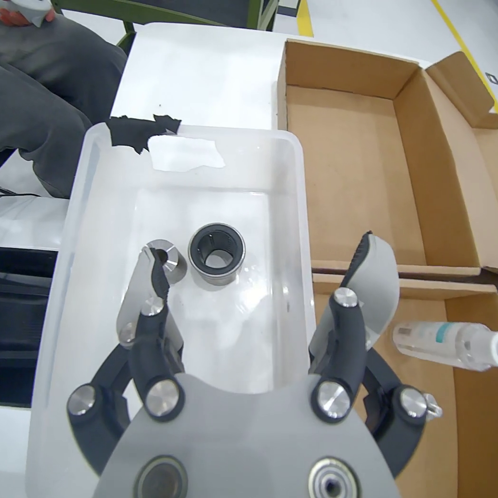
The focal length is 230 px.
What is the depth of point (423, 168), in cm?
31.4
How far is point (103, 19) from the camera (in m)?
1.227
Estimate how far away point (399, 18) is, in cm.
160.5
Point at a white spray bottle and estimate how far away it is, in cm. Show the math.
Position in the image: (466, 345)
Opposite edges: (465, 369), (472, 322)
Apparent span = sqrt((472 - 465)**2 + (369 - 322)**2) = 48 px
Real span ~ 4.0 cm
Depth = focal length * real span / apparent span = 230 * 4.0 / 48 = 19.2 cm
